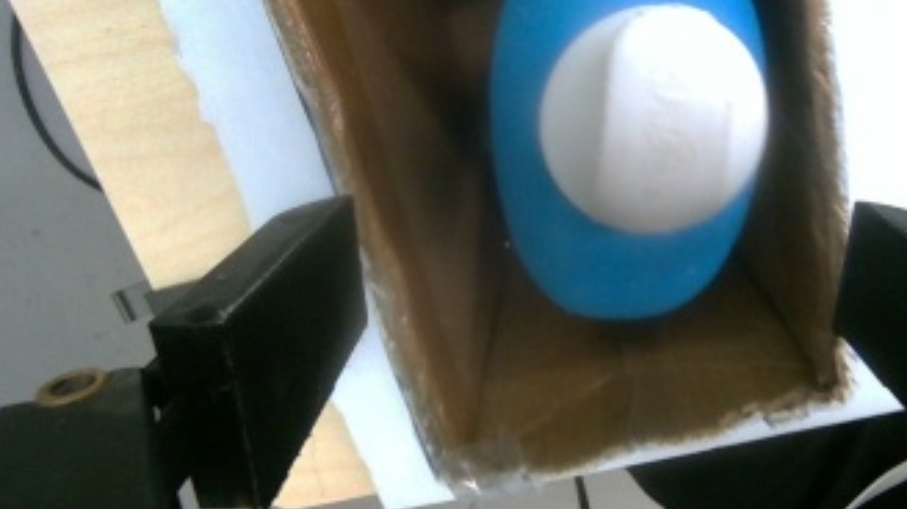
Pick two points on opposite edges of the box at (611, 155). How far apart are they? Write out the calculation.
Actual span ≈ 9.5 cm
Endpoints: (342, 186), (834, 130)
Span in the image = √((834 - 342)² + (186 - 130)²) = 495 px
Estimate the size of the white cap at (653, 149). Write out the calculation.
Actual span ≈ 3.2 cm
Endpoints: (653, 6), (653, 233)
Span in the image = 233 - 6 = 227 px
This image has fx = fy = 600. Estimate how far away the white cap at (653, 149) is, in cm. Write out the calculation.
Distance from the camera = focal length × actual span / span in the image = 600 × 3.2 / 227 = 8.5 cm
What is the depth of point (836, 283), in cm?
12.1
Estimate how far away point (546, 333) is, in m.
0.194
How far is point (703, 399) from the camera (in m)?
0.143
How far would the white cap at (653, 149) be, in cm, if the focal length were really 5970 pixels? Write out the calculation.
Distance from the camera = focal length × actual span / span in the image = 5970 × 3.2 / 227 = 84.2 cm
